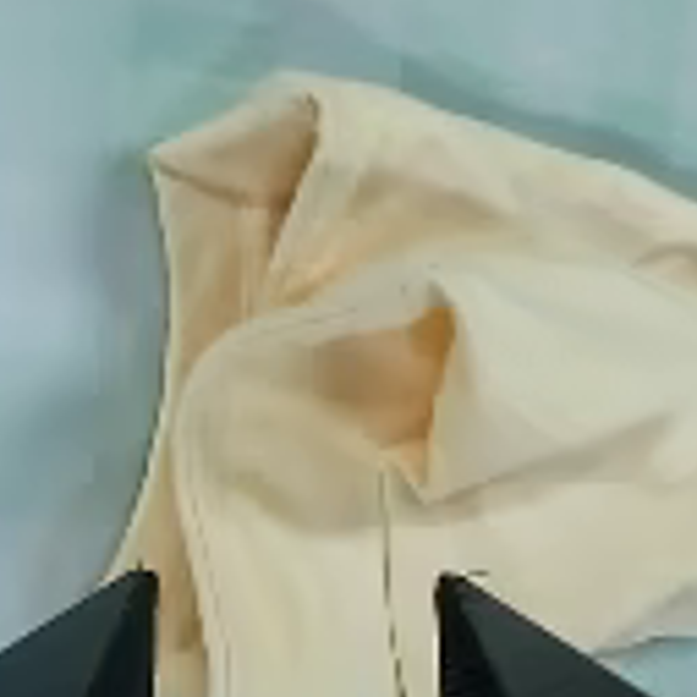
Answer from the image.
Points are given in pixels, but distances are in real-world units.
The vector from the point at [611, 397] to the point at [112, 436] has a length of 131 mm.
From the point at [134, 46] to the point at [134, 288] it is 54 mm.
The camera sees the point at [112, 436] at a depth of 306 mm.
Looking through the camera, the point at [611, 397] is about 348 mm away.
The distance between the lens and the point at [463, 502] is 358 mm.
From the viewpoint of this photo, the point at [343, 41] is 330 mm away.
The camera sees the point at [502, 178] at a depth of 343 mm.
The estimated depth of the point at [134, 46] from the camera is 293 mm.
